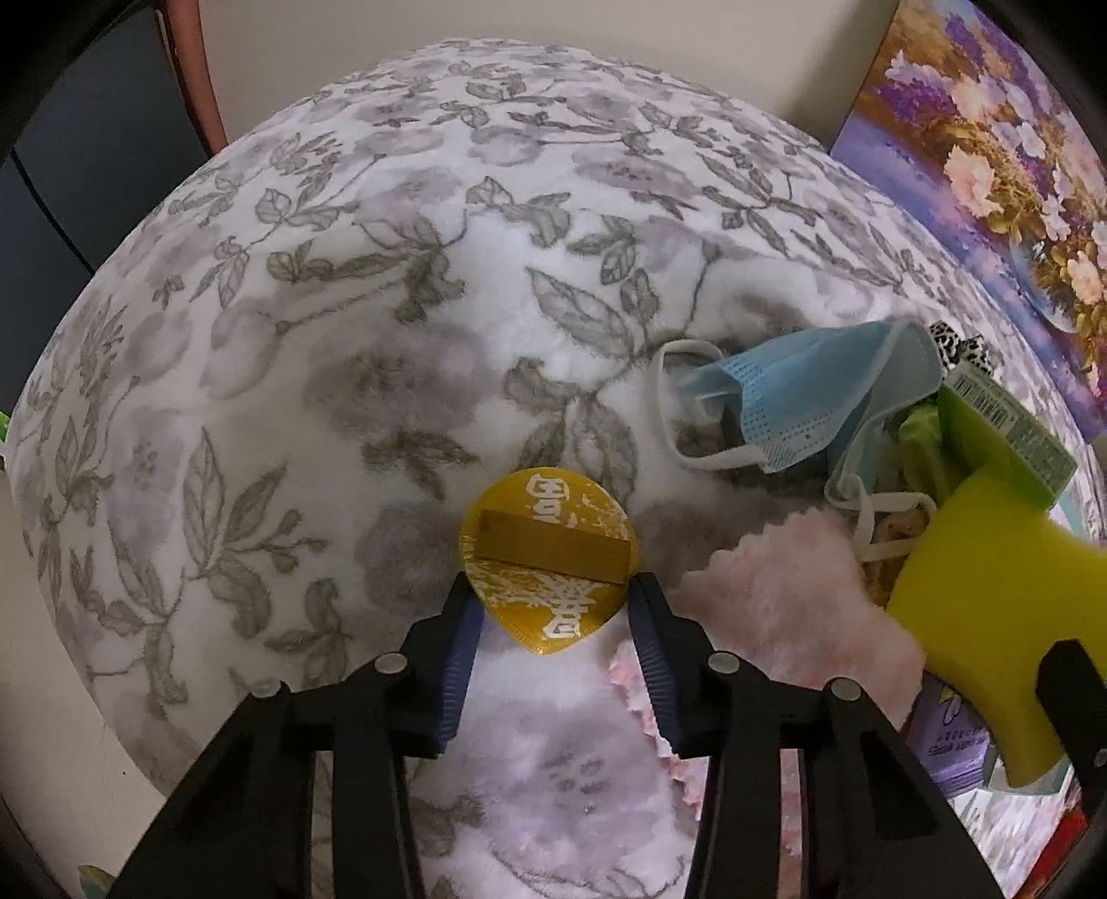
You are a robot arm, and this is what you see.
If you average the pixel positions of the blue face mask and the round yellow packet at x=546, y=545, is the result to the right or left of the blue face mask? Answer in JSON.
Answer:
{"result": "left"}
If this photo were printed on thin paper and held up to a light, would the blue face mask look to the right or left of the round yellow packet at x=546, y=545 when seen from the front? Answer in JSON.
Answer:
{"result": "right"}
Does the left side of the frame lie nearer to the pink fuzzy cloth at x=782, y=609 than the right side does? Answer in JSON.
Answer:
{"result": "no"}
